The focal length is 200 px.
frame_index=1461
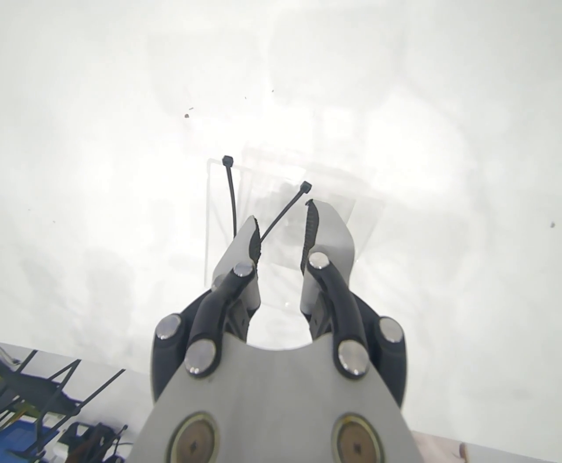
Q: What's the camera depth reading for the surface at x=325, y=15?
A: approx. 9.3 cm
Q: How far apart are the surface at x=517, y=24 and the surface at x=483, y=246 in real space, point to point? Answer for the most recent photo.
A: approx. 11.8 cm
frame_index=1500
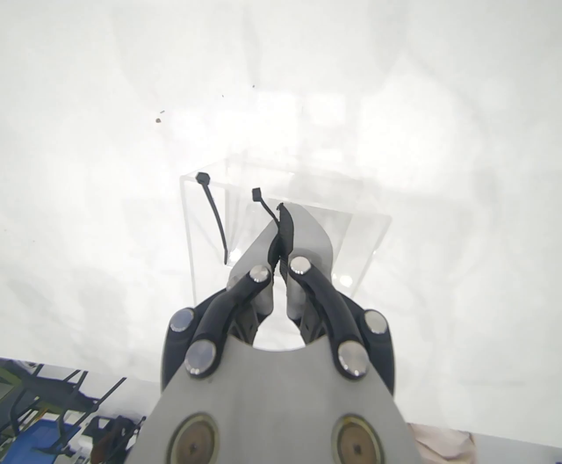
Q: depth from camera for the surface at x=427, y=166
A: approx. 10.1 cm
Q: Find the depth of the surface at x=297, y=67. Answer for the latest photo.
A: approx. 8.9 cm
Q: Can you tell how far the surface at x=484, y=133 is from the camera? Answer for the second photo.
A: approx. 9.0 cm
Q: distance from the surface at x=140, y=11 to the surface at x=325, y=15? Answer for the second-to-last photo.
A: approx. 10.1 cm
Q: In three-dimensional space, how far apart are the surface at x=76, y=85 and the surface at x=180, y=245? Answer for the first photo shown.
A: approx. 13.1 cm
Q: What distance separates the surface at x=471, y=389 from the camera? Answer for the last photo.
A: approx. 17.3 cm
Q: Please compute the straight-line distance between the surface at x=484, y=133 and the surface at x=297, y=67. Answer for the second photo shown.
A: approx. 9.1 cm
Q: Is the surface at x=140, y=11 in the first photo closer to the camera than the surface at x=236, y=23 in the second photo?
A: no
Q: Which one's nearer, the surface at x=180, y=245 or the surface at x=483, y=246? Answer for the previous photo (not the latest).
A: the surface at x=483, y=246
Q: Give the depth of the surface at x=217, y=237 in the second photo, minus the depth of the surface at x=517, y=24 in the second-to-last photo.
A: 6.4 cm
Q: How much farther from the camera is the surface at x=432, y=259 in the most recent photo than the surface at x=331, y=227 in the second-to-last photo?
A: 2.7 cm
